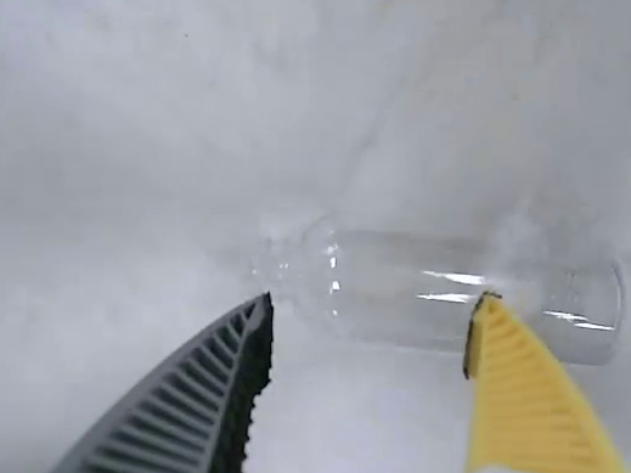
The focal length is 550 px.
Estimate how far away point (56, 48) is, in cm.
17.4
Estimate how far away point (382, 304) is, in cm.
19.4
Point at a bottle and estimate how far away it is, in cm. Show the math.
Position in the image: (403, 290)
Edges: (253, 269), (621, 318)
Span in pixels = √((621 - 253)² + (318 - 269)²) = 371 px
Actual span ≈ 13.3 cm
Depth = focal length · actual span / span in pixels = 550 · 13.3 / 371 = 19.7 cm
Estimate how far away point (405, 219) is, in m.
0.189
